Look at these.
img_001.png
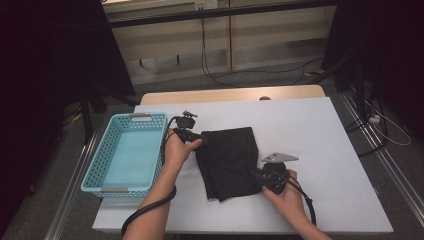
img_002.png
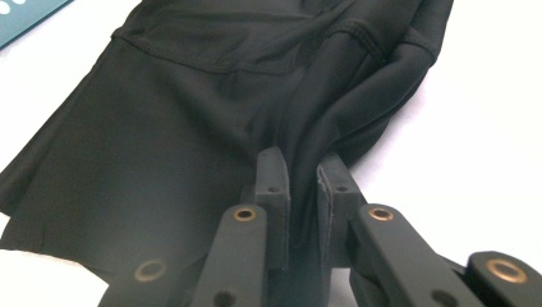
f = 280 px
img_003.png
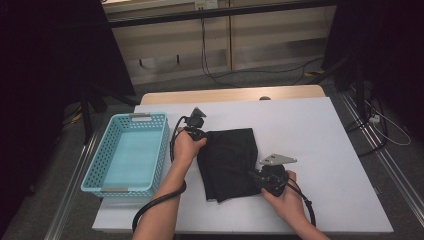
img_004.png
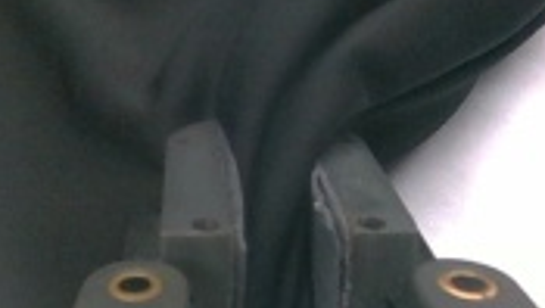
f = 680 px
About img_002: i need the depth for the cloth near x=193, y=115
~6.6 in
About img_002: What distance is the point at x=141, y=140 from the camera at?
~6.6 in
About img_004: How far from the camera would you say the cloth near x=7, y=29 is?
~6.5 in
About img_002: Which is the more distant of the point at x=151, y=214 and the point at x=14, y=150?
The point at x=14, y=150
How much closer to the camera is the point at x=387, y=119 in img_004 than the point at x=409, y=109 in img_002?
1.2 in
